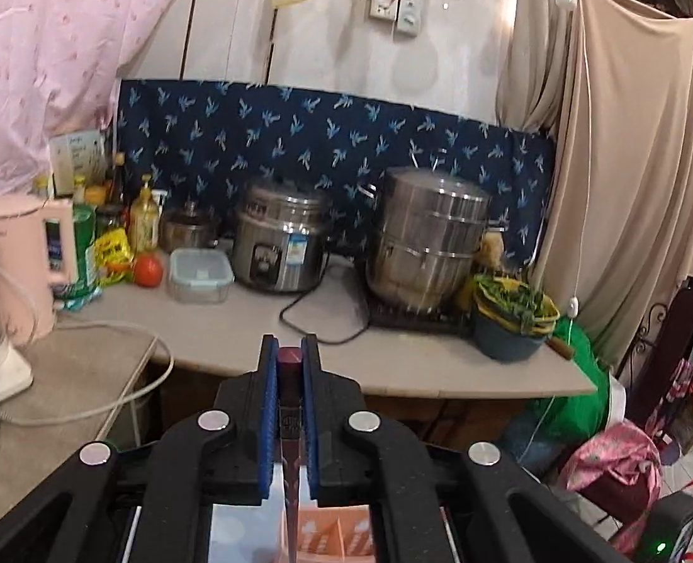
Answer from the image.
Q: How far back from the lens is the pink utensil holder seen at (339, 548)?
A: 350 mm.
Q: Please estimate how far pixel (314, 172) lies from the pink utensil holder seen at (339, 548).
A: 1000 mm.
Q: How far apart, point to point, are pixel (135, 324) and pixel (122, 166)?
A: 489 mm.
